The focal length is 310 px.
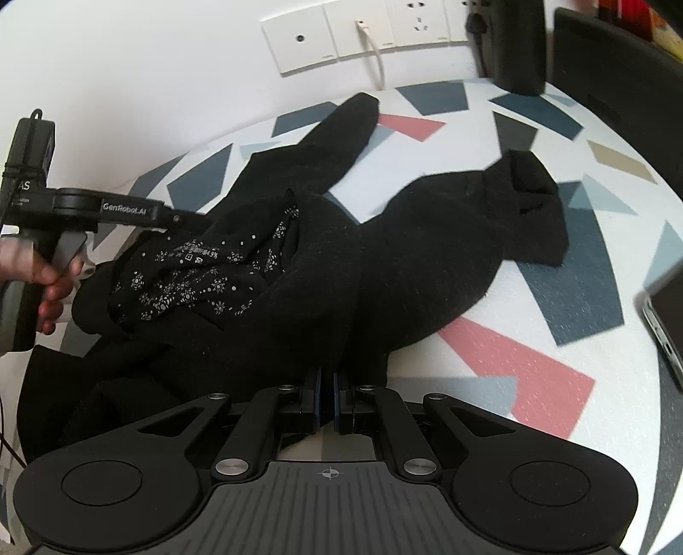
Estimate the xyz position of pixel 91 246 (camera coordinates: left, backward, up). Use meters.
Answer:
(0.357, -0.395, 0.078)

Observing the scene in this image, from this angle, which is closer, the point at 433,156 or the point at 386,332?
the point at 386,332

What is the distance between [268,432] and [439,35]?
51.4cm

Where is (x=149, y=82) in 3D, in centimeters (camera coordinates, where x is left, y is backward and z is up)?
(26.8, -35.5, 33.0)

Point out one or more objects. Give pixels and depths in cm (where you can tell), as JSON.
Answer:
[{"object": "black garment", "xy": [325, 256]}, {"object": "laptop", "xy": [666, 325]}, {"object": "patterned counter", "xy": [534, 384], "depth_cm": 14.6}]

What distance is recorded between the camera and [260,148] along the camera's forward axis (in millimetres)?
381

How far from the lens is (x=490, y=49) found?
0.309 m

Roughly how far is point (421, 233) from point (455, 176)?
0.278 ft

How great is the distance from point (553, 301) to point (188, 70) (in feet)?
1.700

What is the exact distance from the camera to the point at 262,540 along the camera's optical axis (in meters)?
0.038

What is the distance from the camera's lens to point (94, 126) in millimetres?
388

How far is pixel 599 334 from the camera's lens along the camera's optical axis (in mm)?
144

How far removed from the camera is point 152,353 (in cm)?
19.5

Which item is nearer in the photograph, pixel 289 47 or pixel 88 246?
pixel 289 47

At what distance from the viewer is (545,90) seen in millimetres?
309

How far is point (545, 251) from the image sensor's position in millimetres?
179

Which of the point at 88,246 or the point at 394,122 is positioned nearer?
the point at 394,122

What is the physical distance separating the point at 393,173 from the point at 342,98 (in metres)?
0.230
